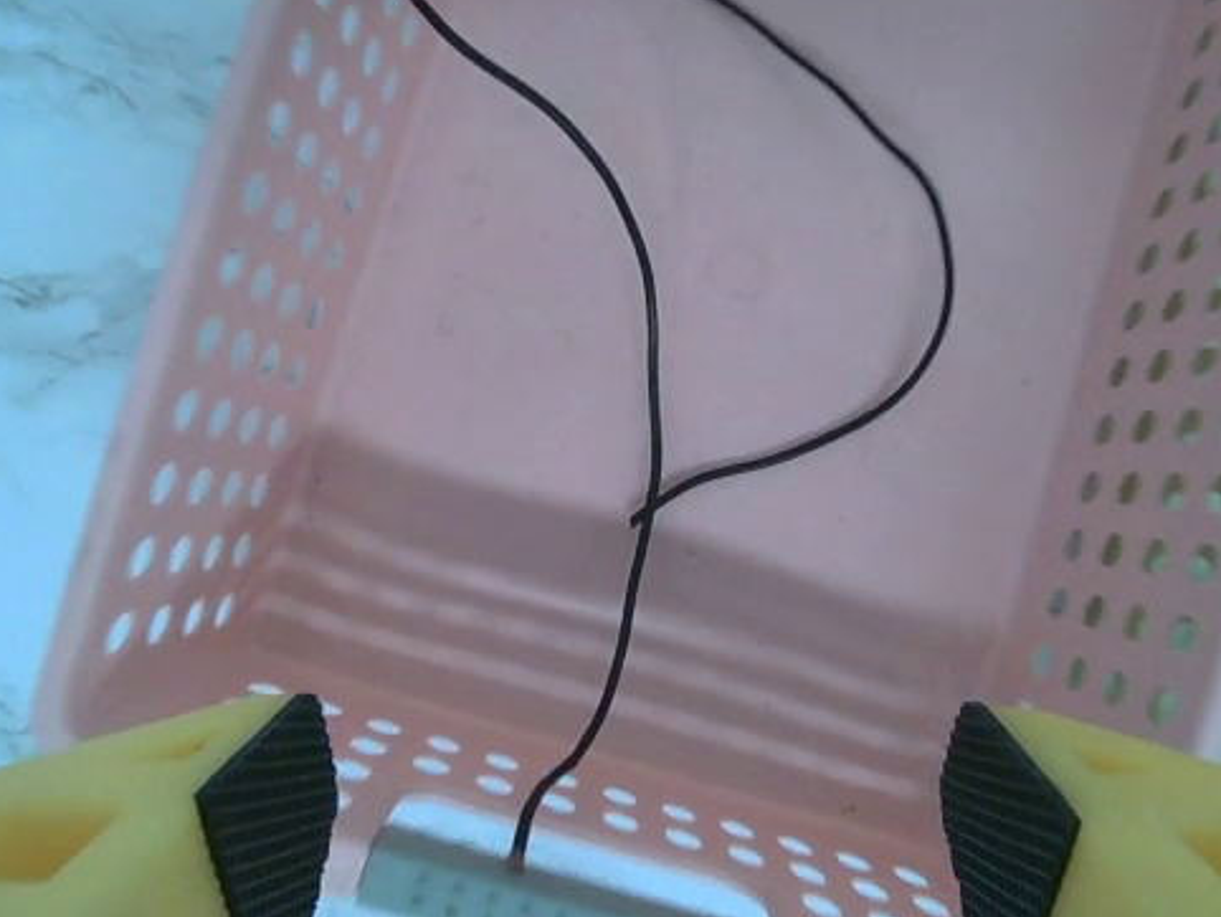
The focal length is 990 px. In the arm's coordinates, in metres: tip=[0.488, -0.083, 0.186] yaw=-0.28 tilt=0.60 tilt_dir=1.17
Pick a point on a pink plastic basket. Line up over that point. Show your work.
Pink plastic basket: at (368, 495)
Going straight down, the gripper lands at: (595, 619)
Offset right in the picture ≈ -0.059 m
Offset up in the picture ≈ 0.032 m
Picture right, in the arm's axes = (cos(yaw), sin(yaw)) = (cos(-0.28), sin(-0.28)) = (0.961, -0.276)
Picture up, in the arm's axes = (-sin(yaw), cos(yaw)) = (0.276, 0.961)
Move = offset right × picture right + offset up × picture up = -0.059 × (0.961, -0.276) + 0.032 × (0.276, 0.961) = (-0.048, 0.047) m
Target = tip + move = (0.488, -0.083) + (-0.048, 0.047) = (0.440, -0.036) m
Length of the move = √((-0.048)² + 0.047²) = 0.067 m
Lined up to begin with (within 0.02 m)? 0.067 ≥ 0.02, so no
